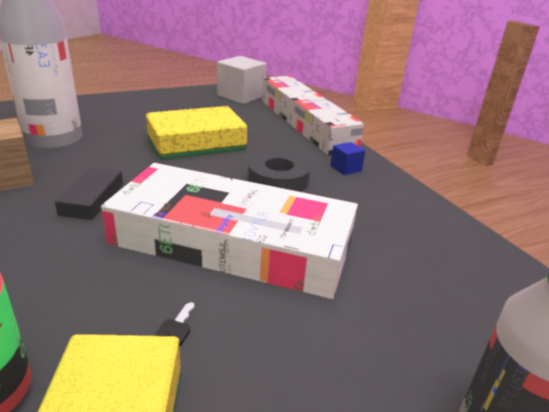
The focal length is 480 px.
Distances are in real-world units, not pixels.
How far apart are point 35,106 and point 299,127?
315 millimetres

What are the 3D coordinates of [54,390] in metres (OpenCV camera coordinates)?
(-0.112, 0.094, 0.241)

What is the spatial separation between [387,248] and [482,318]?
0.332ft

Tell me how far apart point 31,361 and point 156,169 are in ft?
0.67

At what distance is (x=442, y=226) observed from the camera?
1.518ft

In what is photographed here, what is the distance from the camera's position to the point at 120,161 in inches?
21.26

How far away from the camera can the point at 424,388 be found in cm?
29.6

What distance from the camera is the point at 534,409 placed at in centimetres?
22.4

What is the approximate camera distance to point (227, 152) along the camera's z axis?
1.893 feet

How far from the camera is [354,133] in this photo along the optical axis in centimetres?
58.7

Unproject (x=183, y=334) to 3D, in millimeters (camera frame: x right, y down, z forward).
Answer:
(-61, 86, 318)

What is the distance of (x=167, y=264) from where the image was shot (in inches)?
15.22

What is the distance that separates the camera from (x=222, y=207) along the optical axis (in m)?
0.39

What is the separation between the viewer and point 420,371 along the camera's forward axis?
307 millimetres

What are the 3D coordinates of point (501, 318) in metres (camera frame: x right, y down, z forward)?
(0.113, 0.056, 0.237)
